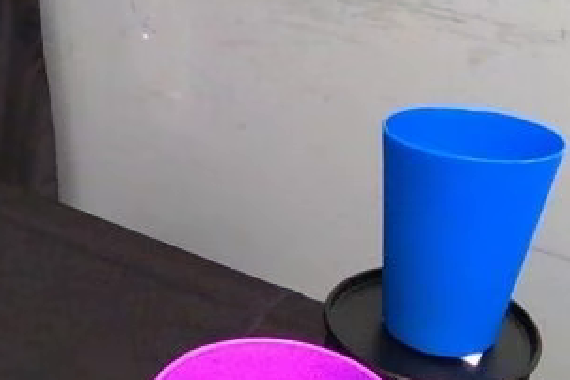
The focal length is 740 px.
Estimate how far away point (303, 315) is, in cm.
47.3
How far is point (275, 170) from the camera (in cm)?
83.0
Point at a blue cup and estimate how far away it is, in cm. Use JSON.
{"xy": [469, 174], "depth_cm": 24.1}
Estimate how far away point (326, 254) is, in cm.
82.5
